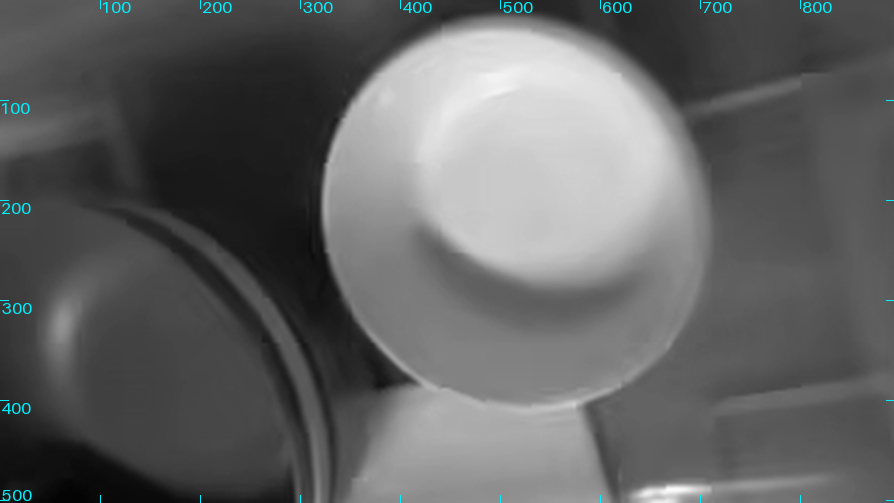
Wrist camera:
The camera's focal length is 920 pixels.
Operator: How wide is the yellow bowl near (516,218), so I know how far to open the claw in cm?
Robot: 12.6
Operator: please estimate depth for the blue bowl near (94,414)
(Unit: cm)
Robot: 36.5
